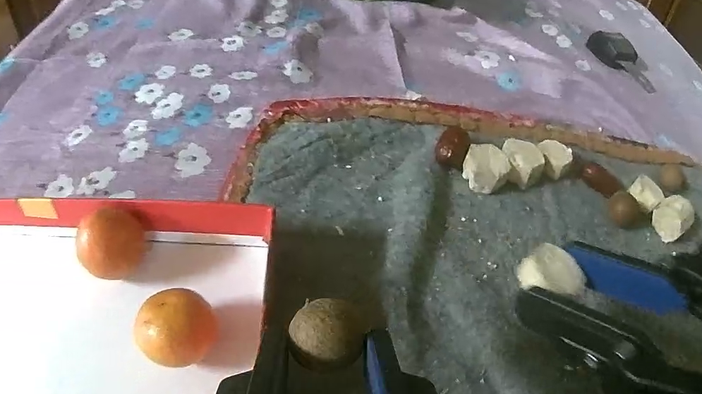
Which half of the frame is the worse place to drop a tool that must not touch the part of the red tray at pixel (47, 208), left or right?
Answer:
Left.
Measuring distance in pixels from the image's bottom edge, which of the black fob or the small round brown fruit at pixel (327, 331) is farther?
Answer:
The black fob.
If the small round brown fruit at pixel (327, 331) drifted to the left in the image, would it gain clearance from the black fob?
Answer:
Yes.
To correct an aim that landed on the small round brown fruit at pixel (327, 331) when the black fob was the target, which way in the image should it move, right or left?
Answer:
Right.
Which direction, left or right, would you tug the red tray at pixel (47, 208) to get it nearer the middle of the image?
Answer:
Right.
